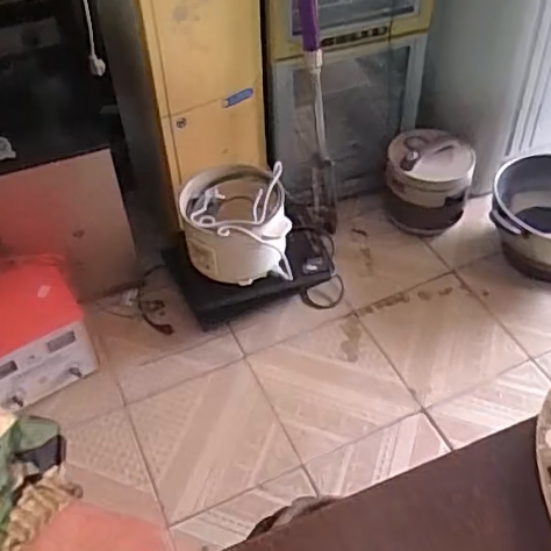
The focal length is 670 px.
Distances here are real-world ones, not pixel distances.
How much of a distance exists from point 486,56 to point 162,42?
0.770m

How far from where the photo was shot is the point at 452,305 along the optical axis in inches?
62.97

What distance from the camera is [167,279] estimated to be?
62.73 inches

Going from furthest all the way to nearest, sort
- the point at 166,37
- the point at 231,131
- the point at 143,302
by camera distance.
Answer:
the point at 143,302
the point at 231,131
the point at 166,37

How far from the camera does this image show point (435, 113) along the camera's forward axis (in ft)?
5.559

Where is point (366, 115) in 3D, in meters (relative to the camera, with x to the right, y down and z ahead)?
(0.220, -0.394, 1.631)

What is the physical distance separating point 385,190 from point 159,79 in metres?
0.683

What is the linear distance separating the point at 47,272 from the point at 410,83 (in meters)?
0.930

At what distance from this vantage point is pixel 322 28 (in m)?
1.352

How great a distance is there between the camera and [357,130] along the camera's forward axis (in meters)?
1.658

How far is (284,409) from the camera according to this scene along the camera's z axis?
4.685ft

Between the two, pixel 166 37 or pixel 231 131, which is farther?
pixel 231 131

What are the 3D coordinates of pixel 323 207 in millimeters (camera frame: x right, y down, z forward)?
(120, -177, 1706)

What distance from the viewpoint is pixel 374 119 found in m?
1.634

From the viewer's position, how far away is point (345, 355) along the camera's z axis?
152.0cm

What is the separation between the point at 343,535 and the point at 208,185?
1.025m

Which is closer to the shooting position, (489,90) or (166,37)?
(166,37)

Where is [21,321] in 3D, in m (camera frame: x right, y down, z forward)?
(-0.526, 0.091, 1.381)

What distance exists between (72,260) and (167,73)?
48.2cm

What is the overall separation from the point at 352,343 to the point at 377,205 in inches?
15.90

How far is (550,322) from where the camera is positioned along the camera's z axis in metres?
1.558

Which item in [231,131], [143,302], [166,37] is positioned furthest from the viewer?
[143,302]

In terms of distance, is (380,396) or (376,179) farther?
(376,179)
